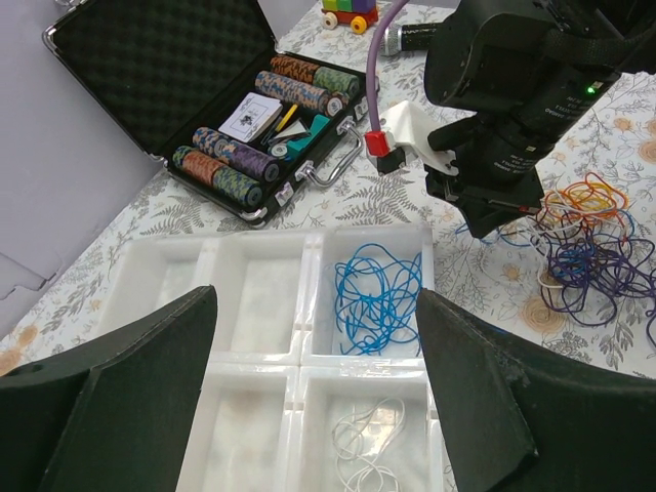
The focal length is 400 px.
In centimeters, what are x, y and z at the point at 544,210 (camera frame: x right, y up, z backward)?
(26.4, 4.6, -46.8)

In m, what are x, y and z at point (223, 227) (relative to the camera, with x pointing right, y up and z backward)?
(-0.136, 0.032, -0.569)

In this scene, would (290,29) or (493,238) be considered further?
(290,29)

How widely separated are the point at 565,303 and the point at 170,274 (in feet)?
1.549

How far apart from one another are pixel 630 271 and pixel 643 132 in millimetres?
202

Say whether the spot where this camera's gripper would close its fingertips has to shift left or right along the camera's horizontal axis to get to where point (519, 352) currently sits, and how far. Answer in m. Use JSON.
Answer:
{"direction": "right", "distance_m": 0.045}

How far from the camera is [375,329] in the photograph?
43.4 centimetres

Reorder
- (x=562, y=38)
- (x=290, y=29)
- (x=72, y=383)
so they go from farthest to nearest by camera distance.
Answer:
(x=290, y=29)
(x=562, y=38)
(x=72, y=383)

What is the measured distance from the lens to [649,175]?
460 mm

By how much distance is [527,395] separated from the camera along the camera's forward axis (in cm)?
7.2

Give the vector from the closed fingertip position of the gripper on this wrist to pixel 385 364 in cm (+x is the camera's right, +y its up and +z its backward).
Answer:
(5.8, -8.0, -19.3)

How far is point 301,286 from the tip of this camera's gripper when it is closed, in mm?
253

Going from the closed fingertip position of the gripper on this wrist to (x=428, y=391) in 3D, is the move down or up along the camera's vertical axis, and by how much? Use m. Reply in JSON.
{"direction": "down", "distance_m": 0.096}

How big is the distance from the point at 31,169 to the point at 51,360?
0.569 m

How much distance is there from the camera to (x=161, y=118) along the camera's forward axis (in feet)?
1.994

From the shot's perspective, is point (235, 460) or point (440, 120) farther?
point (440, 120)

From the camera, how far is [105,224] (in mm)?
629

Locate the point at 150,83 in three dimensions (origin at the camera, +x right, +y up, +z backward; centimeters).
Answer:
(-24.7, 24.1, -57.9)

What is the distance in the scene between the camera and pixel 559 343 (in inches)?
15.41

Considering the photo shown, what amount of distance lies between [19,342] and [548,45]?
26.82 inches

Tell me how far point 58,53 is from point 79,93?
0.062 meters

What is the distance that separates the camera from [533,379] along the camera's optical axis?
0.231 ft

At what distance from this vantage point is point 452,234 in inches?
18.90

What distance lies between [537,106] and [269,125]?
1.419 ft

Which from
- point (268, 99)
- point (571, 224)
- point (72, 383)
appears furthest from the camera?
point (268, 99)

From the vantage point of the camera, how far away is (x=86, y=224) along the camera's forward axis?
0.611 m

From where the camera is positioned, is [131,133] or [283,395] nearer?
[283,395]
